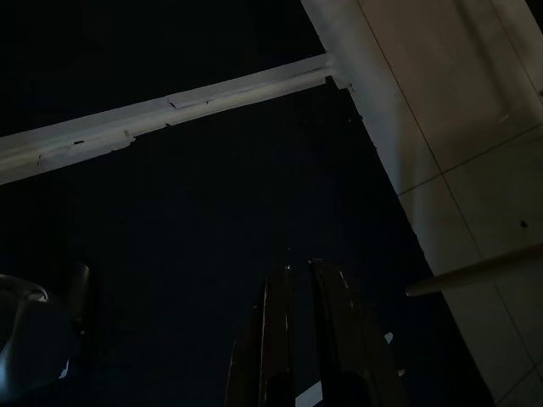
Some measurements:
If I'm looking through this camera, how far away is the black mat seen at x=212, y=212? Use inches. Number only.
26.8
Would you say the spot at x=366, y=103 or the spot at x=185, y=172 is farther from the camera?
spot at x=366, y=103
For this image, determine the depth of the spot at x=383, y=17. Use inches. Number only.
37.5
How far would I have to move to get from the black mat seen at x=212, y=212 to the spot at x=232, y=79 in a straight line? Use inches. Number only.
12.0
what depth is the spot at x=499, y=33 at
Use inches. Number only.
45.1
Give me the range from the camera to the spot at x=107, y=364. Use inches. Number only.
22.6
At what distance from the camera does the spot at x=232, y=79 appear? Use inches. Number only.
29.8
